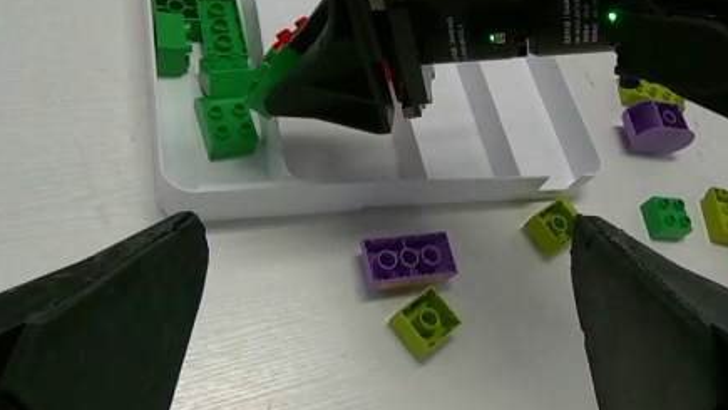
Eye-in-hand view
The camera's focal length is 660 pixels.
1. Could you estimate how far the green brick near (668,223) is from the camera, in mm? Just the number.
551
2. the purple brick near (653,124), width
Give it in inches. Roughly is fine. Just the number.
2
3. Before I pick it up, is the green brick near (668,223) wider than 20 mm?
yes
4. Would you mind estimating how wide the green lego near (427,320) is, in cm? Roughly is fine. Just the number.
4
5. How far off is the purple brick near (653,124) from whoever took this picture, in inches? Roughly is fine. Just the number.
23
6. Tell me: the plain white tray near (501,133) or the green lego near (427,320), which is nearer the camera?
green lego
